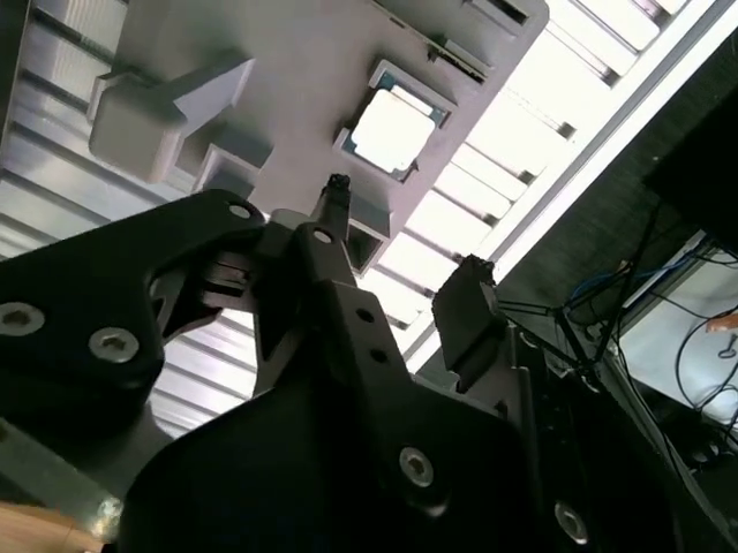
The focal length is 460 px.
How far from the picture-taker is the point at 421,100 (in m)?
0.283

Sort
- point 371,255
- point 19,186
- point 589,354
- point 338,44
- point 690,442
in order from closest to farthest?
point 338,44, point 371,255, point 19,186, point 589,354, point 690,442

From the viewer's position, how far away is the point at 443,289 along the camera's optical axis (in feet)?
0.511

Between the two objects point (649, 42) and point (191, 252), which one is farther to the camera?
point (649, 42)

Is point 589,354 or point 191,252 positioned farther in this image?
point 589,354

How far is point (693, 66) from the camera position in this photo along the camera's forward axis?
0.284 m

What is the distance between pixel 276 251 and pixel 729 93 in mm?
1380

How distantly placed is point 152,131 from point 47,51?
7.69 inches

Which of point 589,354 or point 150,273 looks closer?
point 150,273

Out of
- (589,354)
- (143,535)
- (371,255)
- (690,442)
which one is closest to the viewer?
(143,535)

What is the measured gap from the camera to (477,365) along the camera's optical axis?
12.4 cm

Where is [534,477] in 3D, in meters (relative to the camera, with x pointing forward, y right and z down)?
(0.072, 0.026, 0.032)

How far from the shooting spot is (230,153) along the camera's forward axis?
27.5 cm

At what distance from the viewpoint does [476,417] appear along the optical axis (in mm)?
82

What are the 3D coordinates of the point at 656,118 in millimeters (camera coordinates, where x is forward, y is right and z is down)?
(1112, 712, -385)

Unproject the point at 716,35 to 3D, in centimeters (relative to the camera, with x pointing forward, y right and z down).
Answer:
(27.5, 21.2, -14.6)

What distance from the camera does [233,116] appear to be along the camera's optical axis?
30.2 centimetres

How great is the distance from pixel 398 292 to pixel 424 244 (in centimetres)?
4.9

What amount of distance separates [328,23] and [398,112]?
6.6 cm

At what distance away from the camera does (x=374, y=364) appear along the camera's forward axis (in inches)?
3.04

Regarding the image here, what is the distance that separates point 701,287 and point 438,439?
1.425 metres

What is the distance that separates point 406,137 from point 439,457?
25.2 centimetres

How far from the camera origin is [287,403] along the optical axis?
7.2cm
